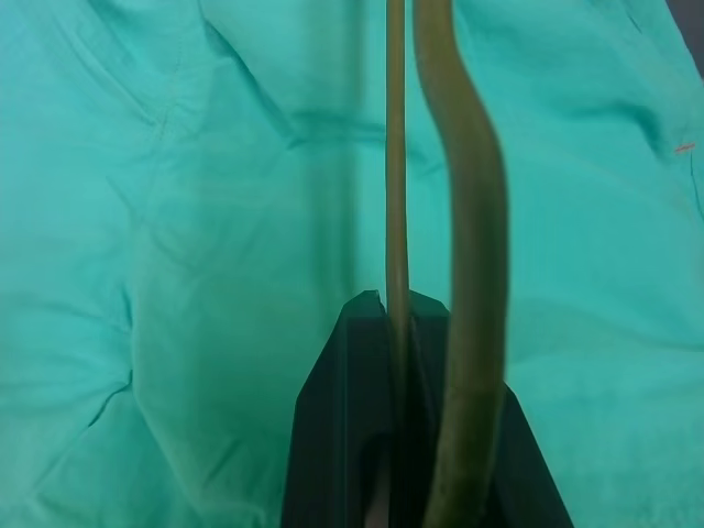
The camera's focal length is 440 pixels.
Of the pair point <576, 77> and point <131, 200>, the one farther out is point <576, 77>.
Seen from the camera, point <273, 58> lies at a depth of 15 cm.
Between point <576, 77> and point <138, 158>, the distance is 17 cm.
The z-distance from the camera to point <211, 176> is 15 cm.
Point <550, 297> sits 15 cm from the camera.
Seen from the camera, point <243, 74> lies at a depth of 16 cm.
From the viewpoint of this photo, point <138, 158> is 15 cm away.
